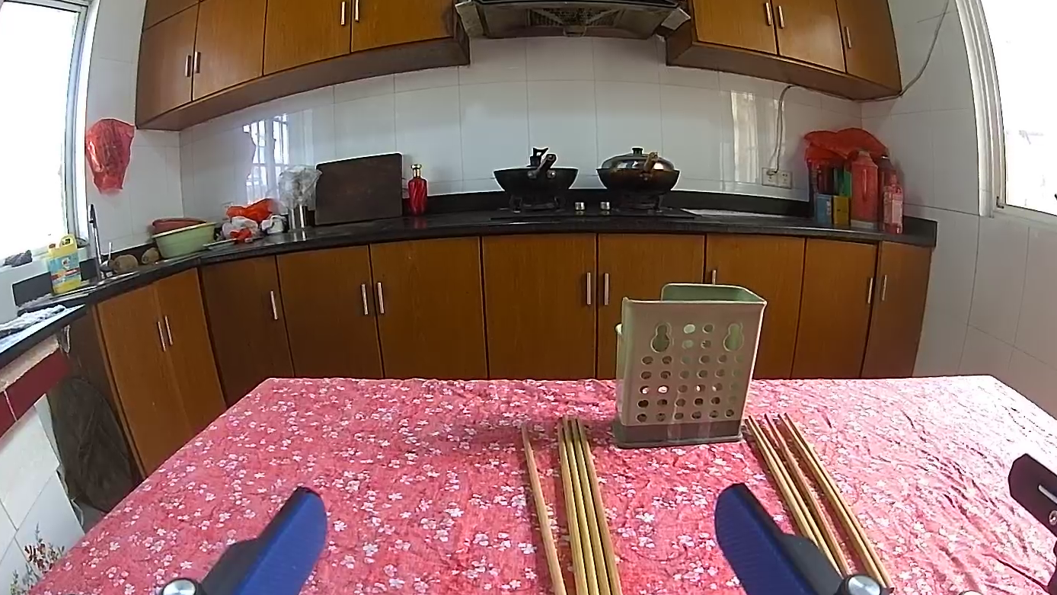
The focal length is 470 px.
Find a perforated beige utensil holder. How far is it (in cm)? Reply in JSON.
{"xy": [688, 347], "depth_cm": 39.9}
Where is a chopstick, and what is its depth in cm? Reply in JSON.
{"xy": [857, 536], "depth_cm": 27.1}
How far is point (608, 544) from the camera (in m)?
0.306
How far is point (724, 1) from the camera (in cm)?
132.6
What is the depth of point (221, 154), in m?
1.900
